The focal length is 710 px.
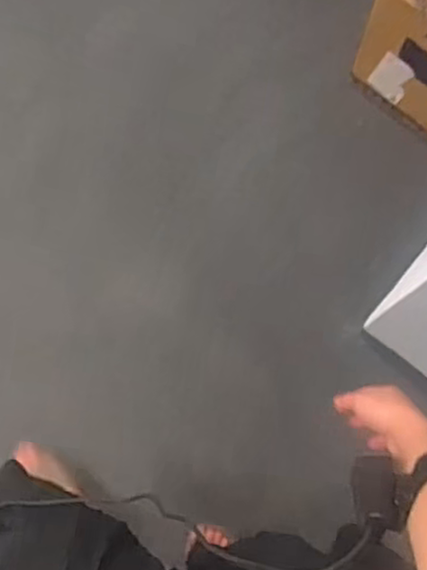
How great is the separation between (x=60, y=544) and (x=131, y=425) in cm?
67.6

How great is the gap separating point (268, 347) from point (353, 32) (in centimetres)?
68.1

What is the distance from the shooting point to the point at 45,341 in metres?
1.465

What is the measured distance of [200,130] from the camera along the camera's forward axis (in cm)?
150.9

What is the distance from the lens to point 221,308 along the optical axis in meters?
1.452

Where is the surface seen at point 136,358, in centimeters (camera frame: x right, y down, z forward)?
(-15.2, 15.2, 142.2)

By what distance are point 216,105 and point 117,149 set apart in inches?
8.78

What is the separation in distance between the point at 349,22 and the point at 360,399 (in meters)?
1.099

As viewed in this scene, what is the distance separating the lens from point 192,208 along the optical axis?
148.2 cm

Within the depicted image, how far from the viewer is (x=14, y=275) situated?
1.511m

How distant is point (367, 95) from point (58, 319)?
30.75 inches

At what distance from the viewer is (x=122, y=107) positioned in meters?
1.558

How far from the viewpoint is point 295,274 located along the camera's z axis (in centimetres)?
145.4

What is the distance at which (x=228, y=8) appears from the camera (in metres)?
1.568

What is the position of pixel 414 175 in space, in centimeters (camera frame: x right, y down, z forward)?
(40.5, -21.2, 143.7)

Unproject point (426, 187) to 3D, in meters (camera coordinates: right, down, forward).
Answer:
(0.425, -0.188, 1.423)

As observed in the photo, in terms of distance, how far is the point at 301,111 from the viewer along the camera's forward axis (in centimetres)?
150.9
